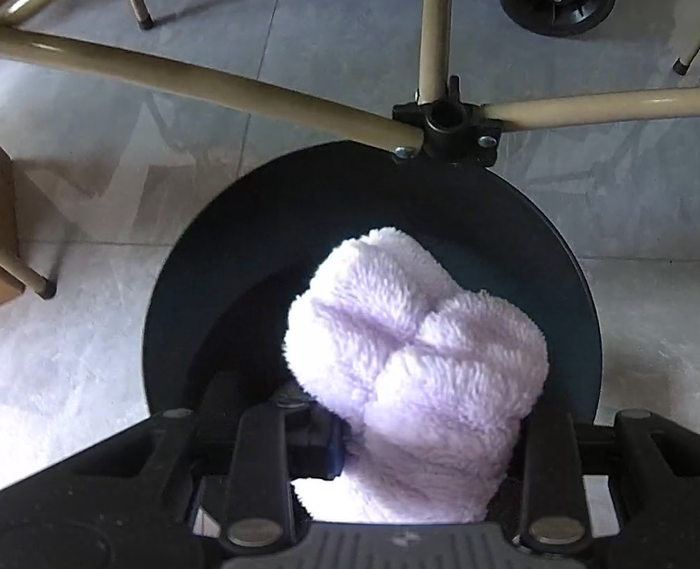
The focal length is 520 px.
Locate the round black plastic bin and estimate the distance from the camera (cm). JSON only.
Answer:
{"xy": [577, 276], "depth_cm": 23.9}

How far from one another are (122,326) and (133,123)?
10.76 inches

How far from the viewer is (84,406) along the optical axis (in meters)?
0.502

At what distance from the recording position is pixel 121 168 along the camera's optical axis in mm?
599

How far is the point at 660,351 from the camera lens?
0.495m

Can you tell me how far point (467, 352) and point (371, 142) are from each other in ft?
0.475

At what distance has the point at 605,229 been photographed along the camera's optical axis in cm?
54.7

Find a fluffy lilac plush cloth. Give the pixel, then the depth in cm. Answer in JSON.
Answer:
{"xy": [411, 345], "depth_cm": 10.1}

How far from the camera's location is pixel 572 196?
56.2 centimetres

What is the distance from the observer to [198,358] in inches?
10.10

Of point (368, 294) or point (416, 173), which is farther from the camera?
point (416, 173)

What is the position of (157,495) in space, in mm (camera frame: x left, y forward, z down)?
(29, 69, 32)

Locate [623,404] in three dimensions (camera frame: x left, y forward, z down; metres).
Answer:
(-0.283, 0.479, 0.130)

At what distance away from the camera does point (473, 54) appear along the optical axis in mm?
639

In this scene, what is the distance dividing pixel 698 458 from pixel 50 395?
1.961ft

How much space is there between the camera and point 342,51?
0.648 meters

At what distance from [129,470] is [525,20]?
2.396 feet

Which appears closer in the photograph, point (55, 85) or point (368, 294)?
point (368, 294)

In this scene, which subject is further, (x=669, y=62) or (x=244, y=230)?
(x=669, y=62)
